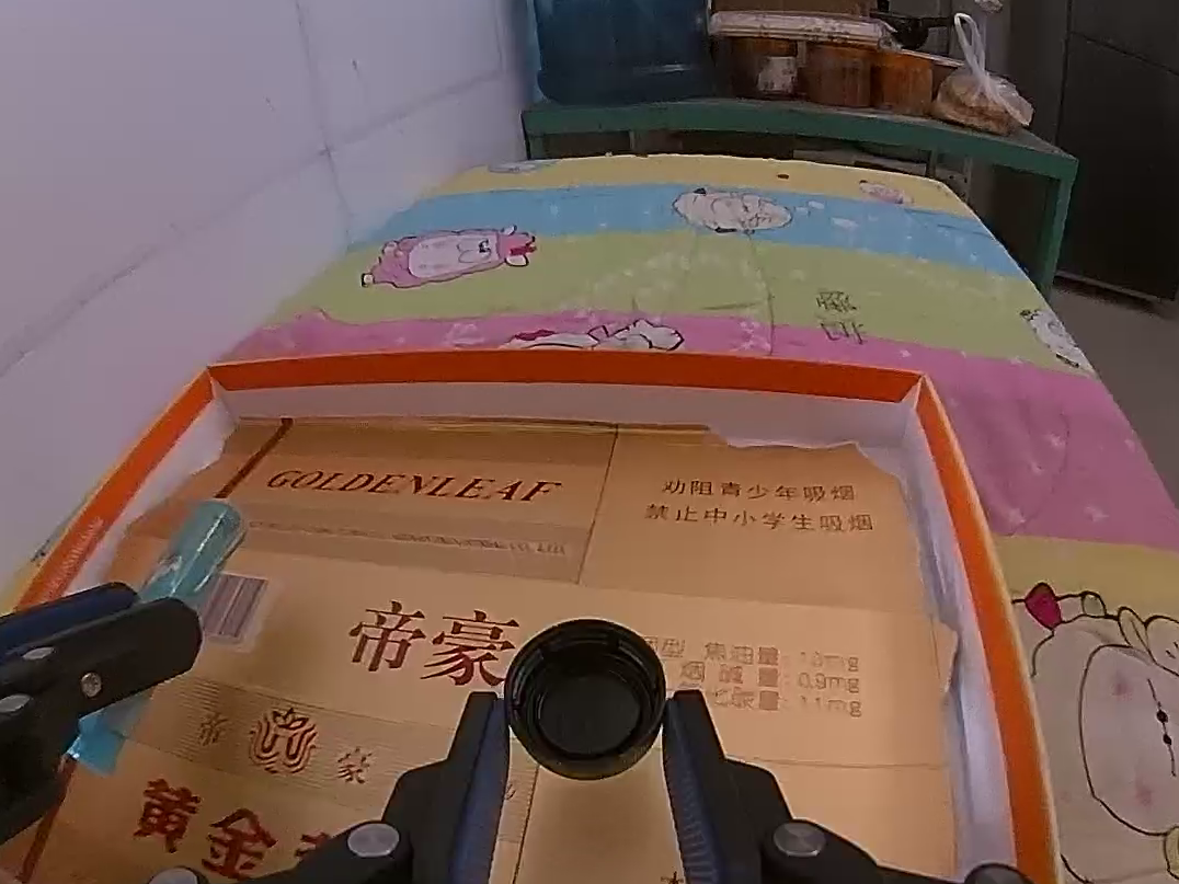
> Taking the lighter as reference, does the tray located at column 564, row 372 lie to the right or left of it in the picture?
Right.
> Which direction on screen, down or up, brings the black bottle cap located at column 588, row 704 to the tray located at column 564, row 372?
Up.
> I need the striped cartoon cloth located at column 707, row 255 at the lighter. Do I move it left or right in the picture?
Left.
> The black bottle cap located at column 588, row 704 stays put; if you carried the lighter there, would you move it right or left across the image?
Right.
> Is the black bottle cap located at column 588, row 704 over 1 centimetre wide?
Yep.
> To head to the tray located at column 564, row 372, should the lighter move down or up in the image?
Up.
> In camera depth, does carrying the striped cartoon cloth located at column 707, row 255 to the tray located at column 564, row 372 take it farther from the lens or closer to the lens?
Closer.
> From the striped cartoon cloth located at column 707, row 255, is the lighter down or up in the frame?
Down.
